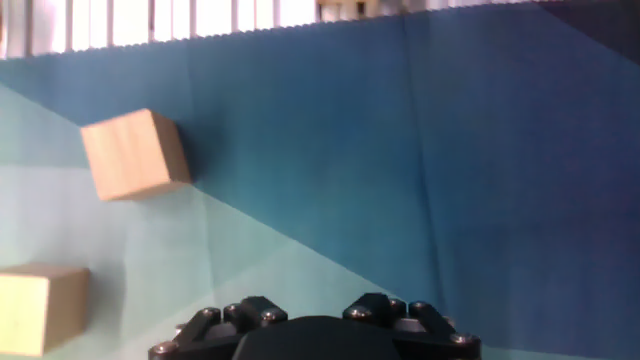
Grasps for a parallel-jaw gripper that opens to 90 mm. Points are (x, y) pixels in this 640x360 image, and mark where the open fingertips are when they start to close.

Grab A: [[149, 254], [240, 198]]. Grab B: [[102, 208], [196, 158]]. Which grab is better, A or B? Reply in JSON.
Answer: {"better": "B", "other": "misses"}

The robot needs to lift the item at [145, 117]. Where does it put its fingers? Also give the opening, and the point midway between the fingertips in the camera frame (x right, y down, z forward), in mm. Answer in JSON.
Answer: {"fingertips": [[123, 108], [159, 207]], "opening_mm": 86, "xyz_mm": [-149, -15, 372]}

